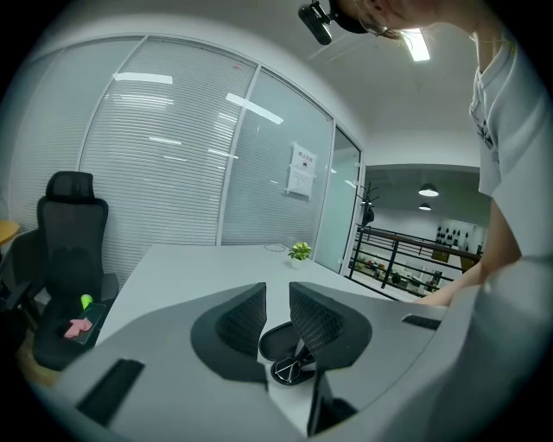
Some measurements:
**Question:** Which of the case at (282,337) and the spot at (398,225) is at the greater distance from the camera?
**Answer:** the spot at (398,225)

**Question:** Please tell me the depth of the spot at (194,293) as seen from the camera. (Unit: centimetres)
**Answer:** 37.0 centimetres

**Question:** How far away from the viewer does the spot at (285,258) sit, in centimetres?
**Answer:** 86.8 centimetres

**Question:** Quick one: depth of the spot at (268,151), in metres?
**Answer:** 1.002 metres

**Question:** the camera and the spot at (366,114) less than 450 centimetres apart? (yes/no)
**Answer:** yes

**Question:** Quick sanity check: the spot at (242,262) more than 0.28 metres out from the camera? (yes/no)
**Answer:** yes

